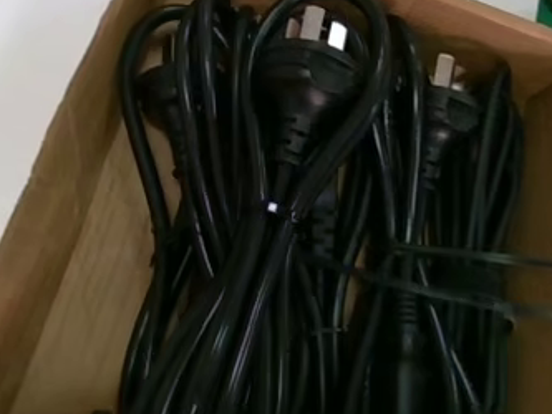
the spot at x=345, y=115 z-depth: 241 millimeters
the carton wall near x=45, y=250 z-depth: 232 millimeters
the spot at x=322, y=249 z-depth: 252 millimeters
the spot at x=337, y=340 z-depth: 247 millimeters
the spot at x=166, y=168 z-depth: 260 millimeters
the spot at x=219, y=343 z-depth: 219 millimeters
